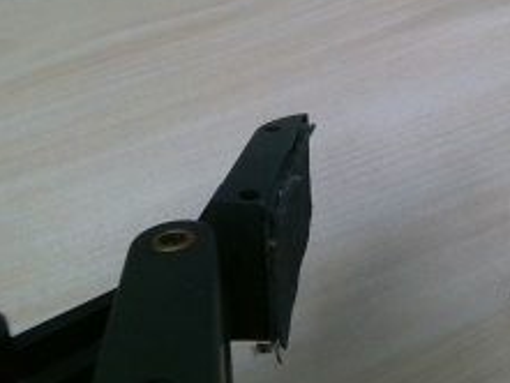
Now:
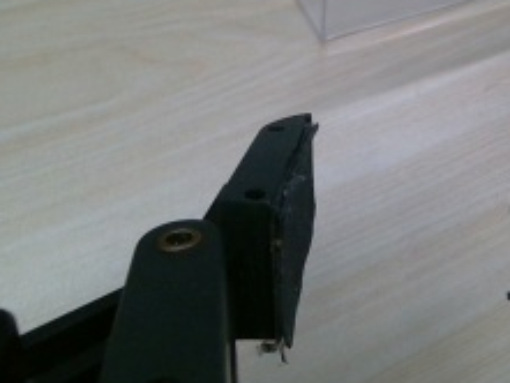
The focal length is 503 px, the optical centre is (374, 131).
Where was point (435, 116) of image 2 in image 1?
out of view
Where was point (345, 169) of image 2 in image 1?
[485, 78]
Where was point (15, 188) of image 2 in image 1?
[147, 84]
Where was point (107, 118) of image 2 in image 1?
[233, 19]
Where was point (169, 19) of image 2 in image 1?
out of view
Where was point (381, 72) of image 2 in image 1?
out of view
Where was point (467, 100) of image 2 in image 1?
out of view
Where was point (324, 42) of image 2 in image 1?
out of view
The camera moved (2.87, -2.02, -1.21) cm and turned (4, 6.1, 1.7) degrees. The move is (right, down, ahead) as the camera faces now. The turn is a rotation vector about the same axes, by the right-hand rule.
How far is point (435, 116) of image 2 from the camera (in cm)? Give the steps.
Same point in image 1: out of view, so can't triangulate
Estimated depth: about 19.6 cm
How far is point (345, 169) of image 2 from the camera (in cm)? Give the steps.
Same point in image 1: (485, 78)
Lens distortion: small
Corrected for the turn = (485, 78) rotated by (-4, -6.1, -1.7) degrees = (428, 112)
Parallax in x = 428 - 345 = 83 px
Pixels from centre = 428 - 374 = 54 px
Depth = (focal length * move right - pixels from centre * move ahead) / parallax = (503 * 2.87 - 54 * (-1.21)) / 83 = (1443.61 - (-65.34)) / 83 = 1508.95 / 83 = 18.2 cm
